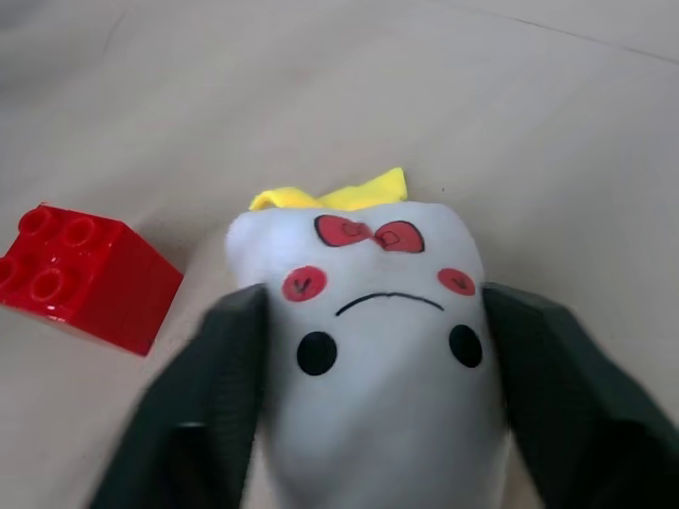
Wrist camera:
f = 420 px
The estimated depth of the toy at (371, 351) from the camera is 77 millimetres.
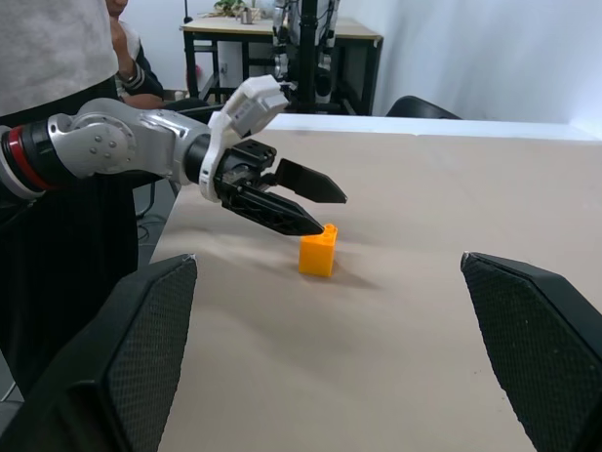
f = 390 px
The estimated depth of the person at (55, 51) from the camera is 420 millimetres.
